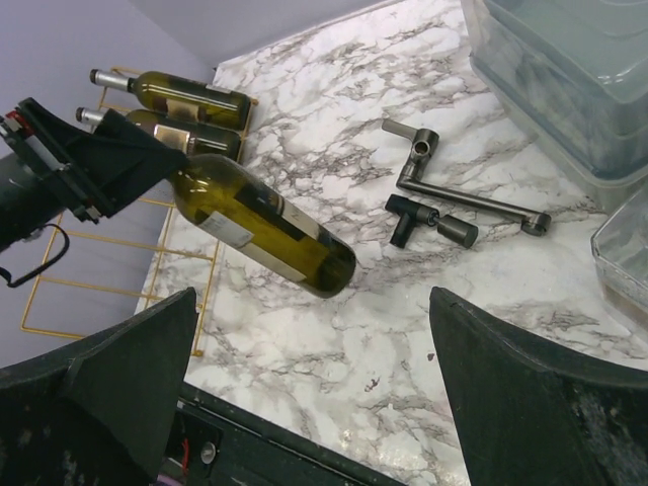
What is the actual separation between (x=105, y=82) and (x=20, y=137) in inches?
21.13

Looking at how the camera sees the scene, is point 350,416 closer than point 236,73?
Yes

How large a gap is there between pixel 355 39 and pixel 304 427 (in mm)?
642

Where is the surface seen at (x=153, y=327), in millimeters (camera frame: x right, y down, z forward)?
(-50, 23, 113)

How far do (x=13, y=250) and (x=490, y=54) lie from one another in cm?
80.2

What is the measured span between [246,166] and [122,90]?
0.905 feet

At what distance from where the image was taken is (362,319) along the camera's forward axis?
523 mm

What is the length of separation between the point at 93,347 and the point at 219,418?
1.934 ft

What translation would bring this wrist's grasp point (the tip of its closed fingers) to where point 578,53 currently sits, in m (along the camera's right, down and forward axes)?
(0.167, -0.143, 0.103)

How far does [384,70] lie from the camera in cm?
64.3

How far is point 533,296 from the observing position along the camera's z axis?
16.40 inches

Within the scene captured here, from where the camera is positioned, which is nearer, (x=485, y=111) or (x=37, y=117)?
(x=37, y=117)

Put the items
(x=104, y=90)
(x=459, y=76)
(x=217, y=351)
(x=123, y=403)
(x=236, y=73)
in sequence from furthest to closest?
(x=236, y=73)
(x=104, y=90)
(x=217, y=351)
(x=459, y=76)
(x=123, y=403)

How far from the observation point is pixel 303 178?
67.1 centimetres

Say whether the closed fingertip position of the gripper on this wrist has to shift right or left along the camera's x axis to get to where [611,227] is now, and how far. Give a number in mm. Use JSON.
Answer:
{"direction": "right", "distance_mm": 171}

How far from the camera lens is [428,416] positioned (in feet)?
1.439

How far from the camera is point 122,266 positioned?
2.782 ft

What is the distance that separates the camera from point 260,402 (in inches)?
22.72

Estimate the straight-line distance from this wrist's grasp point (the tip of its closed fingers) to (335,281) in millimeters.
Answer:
297

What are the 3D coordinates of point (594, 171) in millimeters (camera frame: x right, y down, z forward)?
(214, -59, 314)

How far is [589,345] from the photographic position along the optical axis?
375 millimetres

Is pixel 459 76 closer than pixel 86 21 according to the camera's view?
Yes

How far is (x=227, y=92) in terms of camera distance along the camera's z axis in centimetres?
75.8

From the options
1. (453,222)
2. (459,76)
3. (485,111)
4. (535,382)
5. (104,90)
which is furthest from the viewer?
(104,90)

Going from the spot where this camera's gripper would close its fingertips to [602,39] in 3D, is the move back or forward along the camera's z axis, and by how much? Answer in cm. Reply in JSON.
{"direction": "forward", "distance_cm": 9.5}

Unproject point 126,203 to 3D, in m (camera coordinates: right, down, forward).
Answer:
(-0.168, -0.036, 0.329)

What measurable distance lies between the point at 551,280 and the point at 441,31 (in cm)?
41.3
